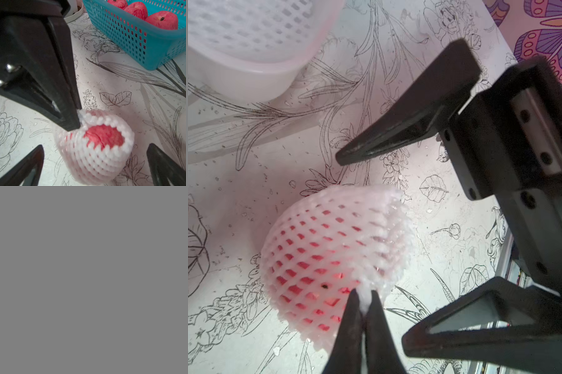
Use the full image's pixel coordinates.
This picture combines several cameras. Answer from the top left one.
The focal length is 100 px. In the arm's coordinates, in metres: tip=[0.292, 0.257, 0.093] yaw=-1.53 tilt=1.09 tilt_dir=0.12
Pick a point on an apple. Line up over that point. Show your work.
Apple: pixel (103, 136)
Spot straight below the gripper: (96, 151)
Offset right in the picture ≈ 0.008 m
Offset up in the picture ≈ 0.007 m
Picture right, in the arm's axes = (cos(yaw), sin(yaw)) = (cos(-1.53), sin(-1.53)) = (0.041, -0.999)
Picture up, in the arm's axes = (-sin(yaw), cos(yaw)) = (0.999, 0.041)
Move = offset right × picture right + offset up × picture up = 0.008 × (0.041, -0.999) + 0.007 × (0.999, 0.041) = (0.007, -0.008) m
Target = tip + move = (0.292, 0.257) + (0.007, -0.008) = (0.299, 0.249) m
Length of the move = √(0.007² + (-0.008)²) = 0.011 m
Lined up before the move (within 0.02 m)? 0.011 < 0.02, so yes
